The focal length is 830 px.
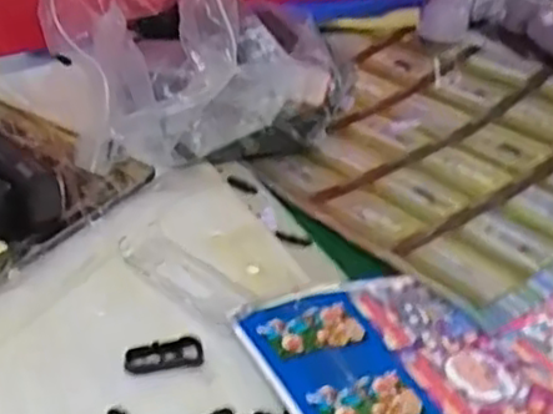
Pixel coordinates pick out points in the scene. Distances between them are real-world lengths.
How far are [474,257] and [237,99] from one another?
0.228 metres

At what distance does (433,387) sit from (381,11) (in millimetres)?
668

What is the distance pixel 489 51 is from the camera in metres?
1.010

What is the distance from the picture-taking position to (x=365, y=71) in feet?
3.234

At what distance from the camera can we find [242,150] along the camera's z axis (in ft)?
2.384

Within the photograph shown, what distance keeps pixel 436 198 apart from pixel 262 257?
0.656 feet

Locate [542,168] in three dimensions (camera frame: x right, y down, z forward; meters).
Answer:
(0.248, -0.036, 0.817)

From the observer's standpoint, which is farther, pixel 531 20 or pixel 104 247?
pixel 531 20

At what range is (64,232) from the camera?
0.602 meters

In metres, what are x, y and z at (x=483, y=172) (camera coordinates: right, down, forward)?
(0.192, -0.032, 0.804)

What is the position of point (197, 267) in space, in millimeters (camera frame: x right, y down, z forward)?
(-57, 44, 596)

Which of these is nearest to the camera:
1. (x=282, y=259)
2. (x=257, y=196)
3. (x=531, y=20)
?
(x=282, y=259)

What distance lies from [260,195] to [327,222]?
6.1cm

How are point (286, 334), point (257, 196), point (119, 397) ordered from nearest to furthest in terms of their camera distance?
point (119, 397) < point (286, 334) < point (257, 196)

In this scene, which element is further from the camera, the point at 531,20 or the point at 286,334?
the point at 531,20

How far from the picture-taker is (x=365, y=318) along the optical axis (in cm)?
57.9

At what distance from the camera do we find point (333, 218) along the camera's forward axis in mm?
695

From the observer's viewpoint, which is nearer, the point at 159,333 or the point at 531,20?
the point at 159,333

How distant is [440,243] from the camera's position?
2.260 ft

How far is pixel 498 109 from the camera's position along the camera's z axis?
0.899 m

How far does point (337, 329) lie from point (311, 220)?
0.145 metres

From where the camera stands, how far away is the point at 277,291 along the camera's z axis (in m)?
0.585

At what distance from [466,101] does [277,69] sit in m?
0.289
